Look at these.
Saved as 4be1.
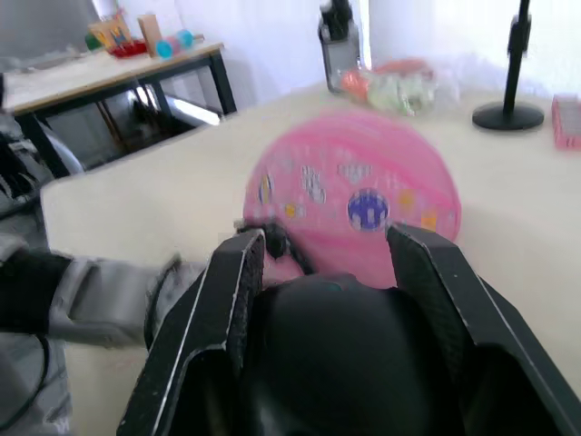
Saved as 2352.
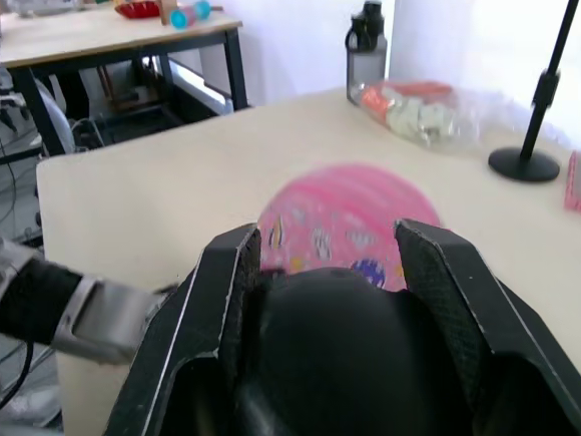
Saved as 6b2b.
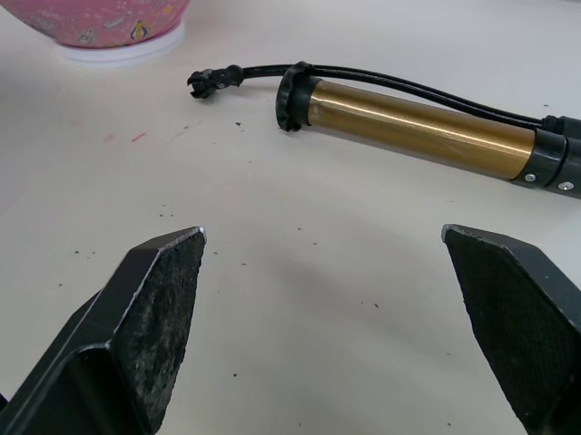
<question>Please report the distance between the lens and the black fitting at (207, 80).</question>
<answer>about 28 cm</answer>
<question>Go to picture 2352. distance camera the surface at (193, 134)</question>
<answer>about 80 cm</answer>
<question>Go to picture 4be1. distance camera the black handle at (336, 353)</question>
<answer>about 6 cm</answer>
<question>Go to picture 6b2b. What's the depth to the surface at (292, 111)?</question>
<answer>about 25 cm</answer>
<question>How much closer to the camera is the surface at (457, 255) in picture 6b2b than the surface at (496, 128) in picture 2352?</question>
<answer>60 cm</answer>
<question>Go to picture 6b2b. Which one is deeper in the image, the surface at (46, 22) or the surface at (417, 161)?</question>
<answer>the surface at (46, 22)</answer>
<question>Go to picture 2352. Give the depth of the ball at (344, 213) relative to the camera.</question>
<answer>about 30 cm</answer>
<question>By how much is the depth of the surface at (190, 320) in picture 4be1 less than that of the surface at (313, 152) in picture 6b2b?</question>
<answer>18 cm</answer>
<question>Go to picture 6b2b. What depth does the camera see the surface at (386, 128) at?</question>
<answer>about 23 cm</answer>
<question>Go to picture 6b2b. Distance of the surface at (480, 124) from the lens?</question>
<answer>about 22 cm</answer>
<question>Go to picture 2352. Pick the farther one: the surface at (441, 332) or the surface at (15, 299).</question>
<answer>the surface at (15, 299)</answer>
